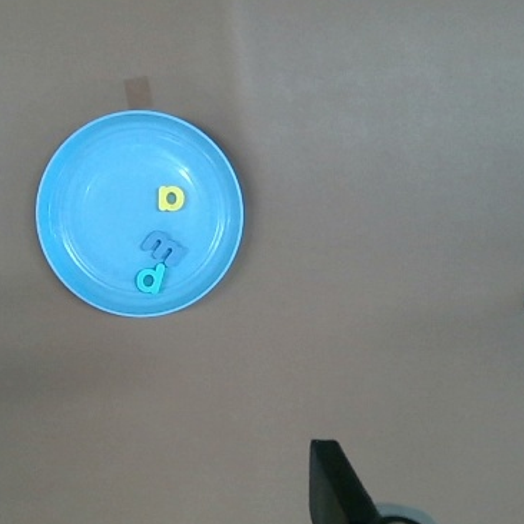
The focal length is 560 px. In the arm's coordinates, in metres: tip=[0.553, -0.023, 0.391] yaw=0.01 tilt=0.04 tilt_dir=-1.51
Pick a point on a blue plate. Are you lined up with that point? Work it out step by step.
Blue plate: pixel (136, 258)
Going straight down, the gripper lands at: (172, 256)
Error right in the picture ≈ -0.036 m
Error up in the picture ≈ -0.002 m
Picture right, in the arm's axes = (cos(yaw), sin(yaw)) = (cos(0.01), sin(0.01)) = (1.000, 0.010)
Picture up, in the arm's axes = (-sin(yaw), cos(yaw)) = (-0.010, 1.000)
Move = error right × picture right + error up × picture up = -0.036 × (1.000, 0.010) + (-0.002) × (-0.010, 1.000) = (-0.036, -0.002) m
Goal = tip + move = (0.553, -0.023) + (-0.036, -0.002) = (0.517, -0.025) m
Distance to move = √((-0.036)² + (-0.002)²) = 0.036 m
Lined up (within 0.02 m)? 0.036 ≥ 0.02, so no
